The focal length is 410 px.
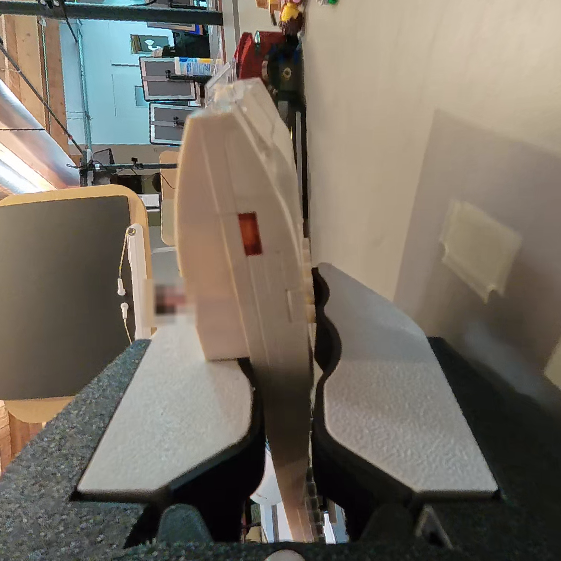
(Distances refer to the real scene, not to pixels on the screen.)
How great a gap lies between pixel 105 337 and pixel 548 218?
60.3cm

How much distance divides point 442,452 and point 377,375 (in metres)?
0.020

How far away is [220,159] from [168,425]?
0.048 metres

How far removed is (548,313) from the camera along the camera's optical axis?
0.085 meters

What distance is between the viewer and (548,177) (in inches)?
3.33

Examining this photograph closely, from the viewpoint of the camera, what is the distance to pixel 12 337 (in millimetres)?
615

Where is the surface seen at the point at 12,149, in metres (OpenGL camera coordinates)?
(-2.920, 1.413, -4.594)

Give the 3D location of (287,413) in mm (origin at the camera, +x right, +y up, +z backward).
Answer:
(2, -32, -94)

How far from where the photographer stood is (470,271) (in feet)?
0.361

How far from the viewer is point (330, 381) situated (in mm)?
82

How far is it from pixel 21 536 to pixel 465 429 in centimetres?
7.2

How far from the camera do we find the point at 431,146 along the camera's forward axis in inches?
4.96

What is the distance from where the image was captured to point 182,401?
0.078 m

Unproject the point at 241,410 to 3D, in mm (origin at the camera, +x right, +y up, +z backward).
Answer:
(-7, -25, -75)

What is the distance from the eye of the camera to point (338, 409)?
0.247 feet

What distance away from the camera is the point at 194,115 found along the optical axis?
6.4cm

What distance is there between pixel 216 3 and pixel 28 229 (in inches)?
68.09

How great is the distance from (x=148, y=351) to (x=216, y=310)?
0.070 ft
